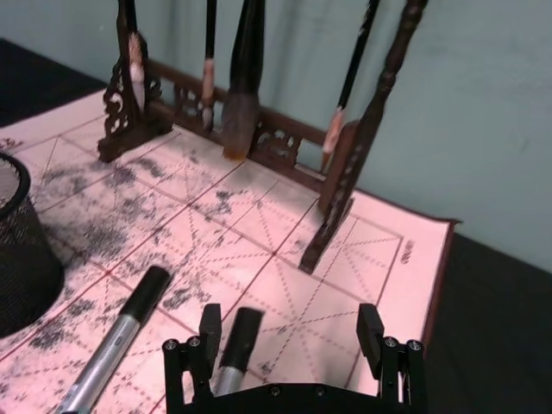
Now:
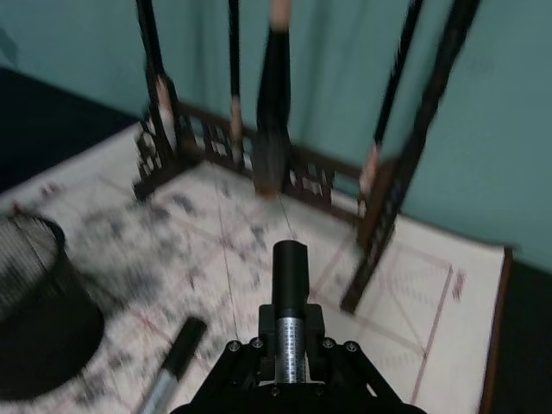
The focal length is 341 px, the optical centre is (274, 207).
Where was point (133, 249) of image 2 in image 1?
[95, 206]
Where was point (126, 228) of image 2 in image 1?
[89, 187]
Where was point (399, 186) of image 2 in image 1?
[359, 150]
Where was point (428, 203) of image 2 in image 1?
[384, 179]
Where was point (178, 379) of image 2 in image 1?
[139, 320]
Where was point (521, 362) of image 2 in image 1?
[455, 316]
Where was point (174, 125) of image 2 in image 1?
[145, 85]
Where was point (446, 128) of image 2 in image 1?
[404, 108]
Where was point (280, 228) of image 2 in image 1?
[245, 193]
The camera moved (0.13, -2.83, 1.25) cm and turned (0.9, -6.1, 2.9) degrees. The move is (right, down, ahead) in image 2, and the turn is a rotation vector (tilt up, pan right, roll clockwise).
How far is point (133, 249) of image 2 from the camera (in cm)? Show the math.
Match in image 1: (95, 206)
Lens distortion: small
With the camera's turn undone = (95, 206) rotated by (-0.9, 6.1, -2.9) degrees = (139, 219)
Disparity in y = 219 - 249 = -30 px
Pixels from centre = 219 - 207 = 12 px
Depth = (focal length * move down - pixels from centre * move ahead) / disparity = (341 * (-2.83) - 12 * 1.25) / (-30) = (-965.03 - 15) / (-30) = -980.03 / (-30) = 32.7 cm
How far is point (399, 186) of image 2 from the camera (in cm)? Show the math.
Match in image 1: (359, 150)
Lens distortion: small
With the camera's turn undone = (359, 150) rotated by (-0.9, 6.1, -2.9) degrees = (395, 148)
Disparity in y = 148 - 186 = -38 px
Pixels from centre = 148 - 207 = -59 px
Depth = (focal length * move down - pixels from centre * move ahead) / disparity = (341 * (-2.83) - (-59) * 1.25) / (-38) = (-965.03 - (-73.75)) / (-38) = -891.28 / (-38) = 23.5 cm
